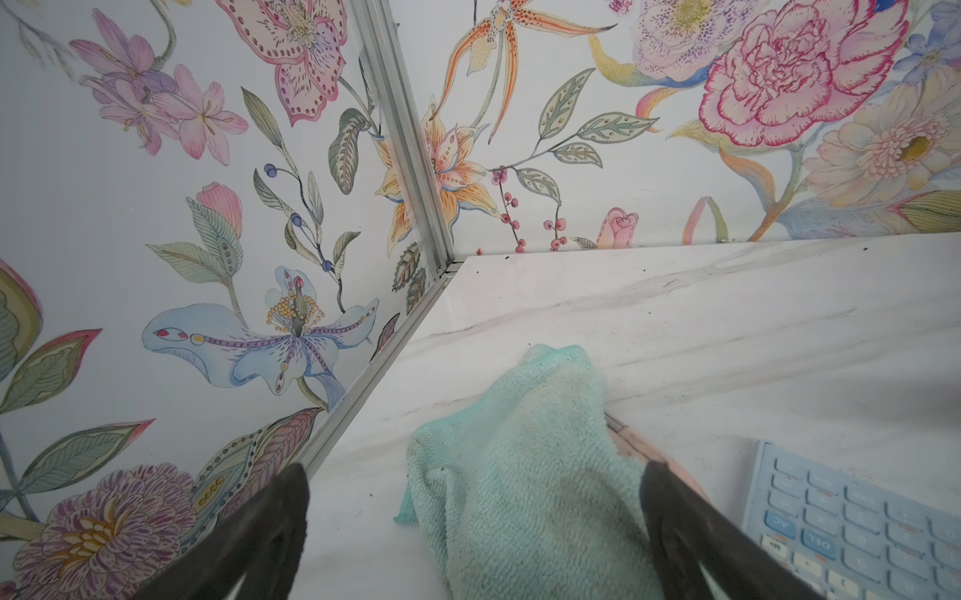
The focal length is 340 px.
which way to nudge the arm for the pale blue calculator at (858, 524), left or right right
How big is the gap between the gripper tips and the mint-green cloth at (518, 468) (centimetres)? 7.1 centimeters
In the wrist camera's image, what's the vertical gap between the pale blue calculator at (858, 524) and the gripper's pointing direction (centimetres)? down 6.8 centimeters
if the hand moves 5 centimeters straight ahead, does it still fall short of the pale blue calculator at (858, 524)
Yes or no? no
